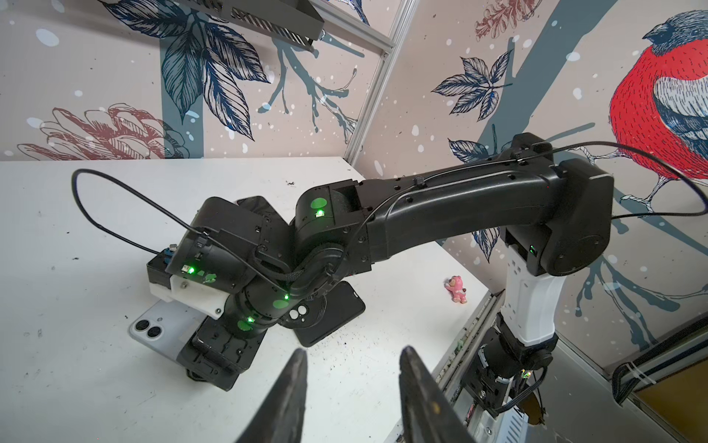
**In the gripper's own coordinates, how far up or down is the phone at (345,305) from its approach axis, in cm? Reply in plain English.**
In the gripper frame, the vertical correction needed to align with the phone at (345,305) is 27.4 centimetres down.

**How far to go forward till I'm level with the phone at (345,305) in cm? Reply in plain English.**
The along-axis distance from the fingertips to the phone at (345,305) works out to 29.9 centimetres.

